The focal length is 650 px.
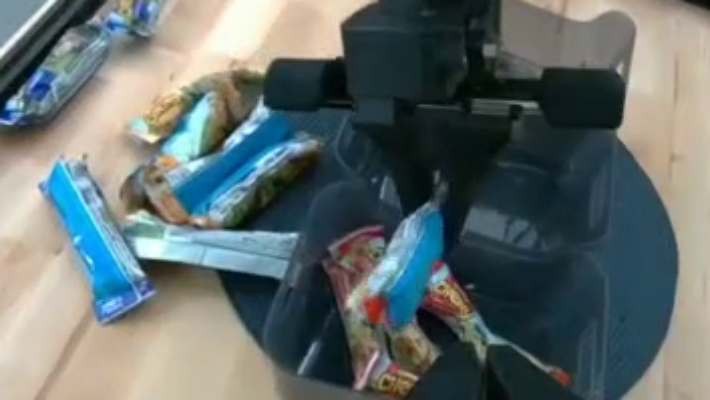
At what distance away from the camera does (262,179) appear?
0.456 meters

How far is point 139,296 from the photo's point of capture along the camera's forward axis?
1.330 feet

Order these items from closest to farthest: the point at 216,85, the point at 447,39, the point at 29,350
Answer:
the point at 447,39 → the point at 29,350 → the point at 216,85

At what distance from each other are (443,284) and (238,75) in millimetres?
220

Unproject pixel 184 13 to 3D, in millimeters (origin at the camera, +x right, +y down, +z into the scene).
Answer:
(-132, -145, 541)

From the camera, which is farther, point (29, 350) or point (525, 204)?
point (525, 204)

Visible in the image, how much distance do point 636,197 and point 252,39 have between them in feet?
1.084

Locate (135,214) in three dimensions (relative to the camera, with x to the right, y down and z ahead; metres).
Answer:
(-0.139, 0.010, 0.434)

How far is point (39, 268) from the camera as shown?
0.415 metres

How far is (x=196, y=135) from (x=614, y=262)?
0.312m

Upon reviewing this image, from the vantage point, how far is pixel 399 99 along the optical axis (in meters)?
0.321

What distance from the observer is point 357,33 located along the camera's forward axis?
0.309 metres

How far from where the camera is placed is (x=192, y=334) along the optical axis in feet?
1.328

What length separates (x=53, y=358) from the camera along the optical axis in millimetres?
387

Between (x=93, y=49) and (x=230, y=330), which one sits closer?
(x=230, y=330)

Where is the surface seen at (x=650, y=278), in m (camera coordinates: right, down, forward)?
(0.222, 0.058, 0.466)

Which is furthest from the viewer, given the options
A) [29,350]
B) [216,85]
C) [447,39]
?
[216,85]

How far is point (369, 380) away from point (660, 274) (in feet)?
0.815

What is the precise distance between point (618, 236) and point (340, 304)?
22.6 cm

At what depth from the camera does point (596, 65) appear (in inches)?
22.18

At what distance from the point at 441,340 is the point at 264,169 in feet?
0.555

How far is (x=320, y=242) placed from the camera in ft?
1.391

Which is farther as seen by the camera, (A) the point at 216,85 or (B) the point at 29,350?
(A) the point at 216,85
